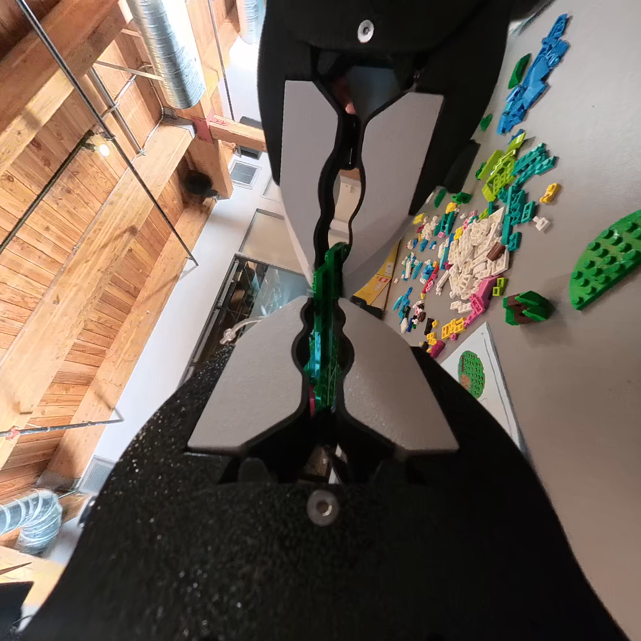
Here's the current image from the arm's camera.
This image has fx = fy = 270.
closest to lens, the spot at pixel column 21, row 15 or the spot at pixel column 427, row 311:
spot at pixel column 427, row 311
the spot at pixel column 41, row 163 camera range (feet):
7
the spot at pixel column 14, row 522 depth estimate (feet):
7
